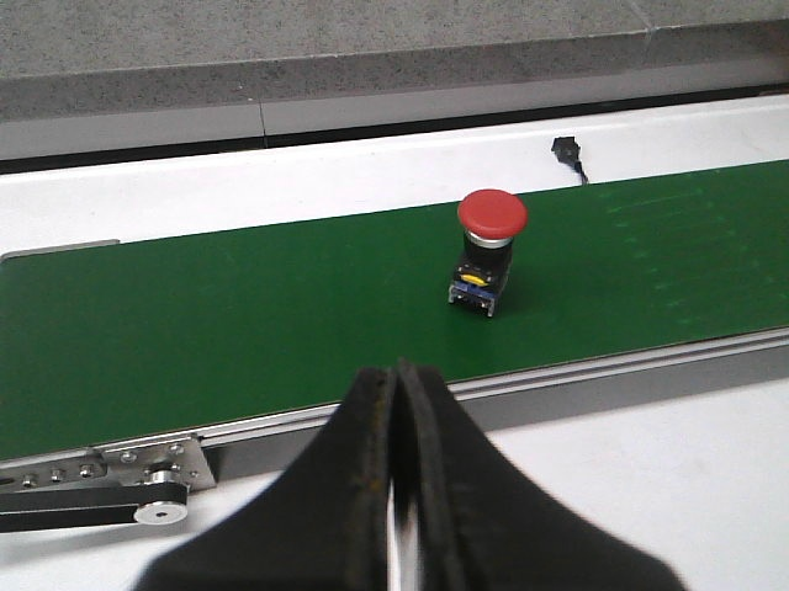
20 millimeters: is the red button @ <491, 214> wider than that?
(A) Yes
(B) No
A

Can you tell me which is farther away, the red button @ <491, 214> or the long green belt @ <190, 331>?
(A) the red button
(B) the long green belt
B

